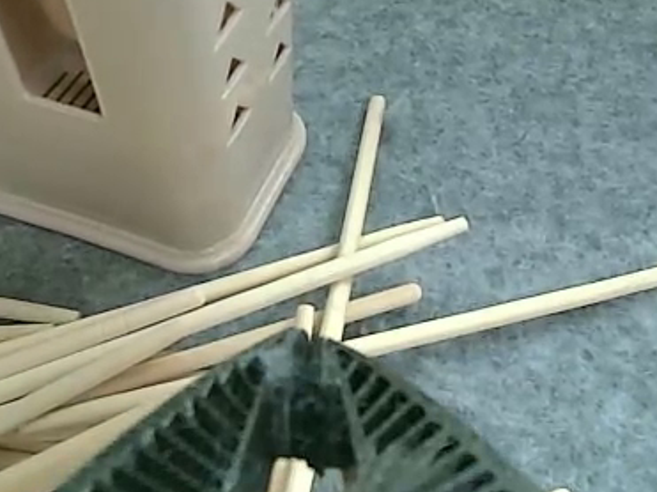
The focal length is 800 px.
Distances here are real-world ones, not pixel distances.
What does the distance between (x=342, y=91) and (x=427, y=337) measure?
0.341 feet

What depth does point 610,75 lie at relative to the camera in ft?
0.922

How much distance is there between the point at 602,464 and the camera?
19.7 cm

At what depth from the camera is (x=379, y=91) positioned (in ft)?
0.902

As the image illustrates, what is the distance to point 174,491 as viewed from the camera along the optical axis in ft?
0.289

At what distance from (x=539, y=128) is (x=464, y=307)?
7.7cm

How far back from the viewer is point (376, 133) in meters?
0.256

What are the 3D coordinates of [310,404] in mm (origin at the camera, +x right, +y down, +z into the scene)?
(-2, 21, 109)

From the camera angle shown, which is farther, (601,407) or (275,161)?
(275,161)

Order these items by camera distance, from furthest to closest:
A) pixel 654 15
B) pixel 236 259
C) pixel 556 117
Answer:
pixel 654 15 > pixel 556 117 > pixel 236 259

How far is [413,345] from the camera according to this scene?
0.687 feet

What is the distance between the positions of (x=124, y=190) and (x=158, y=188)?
11 millimetres

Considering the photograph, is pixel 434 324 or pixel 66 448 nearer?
pixel 66 448

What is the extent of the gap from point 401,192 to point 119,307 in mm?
90

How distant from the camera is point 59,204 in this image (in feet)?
0.760

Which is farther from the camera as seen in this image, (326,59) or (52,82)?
(326,59)

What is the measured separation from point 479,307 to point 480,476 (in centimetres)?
13.9

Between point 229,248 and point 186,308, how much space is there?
2.6cm

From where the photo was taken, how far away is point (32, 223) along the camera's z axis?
0.788ft

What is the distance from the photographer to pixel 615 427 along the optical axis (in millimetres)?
203

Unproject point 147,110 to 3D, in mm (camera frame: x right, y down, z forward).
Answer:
(-41, -31, 182)

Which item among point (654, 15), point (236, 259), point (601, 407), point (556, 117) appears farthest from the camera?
point (654, 15)

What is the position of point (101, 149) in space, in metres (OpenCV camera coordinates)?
(-0.056, -0.024, 0.201)
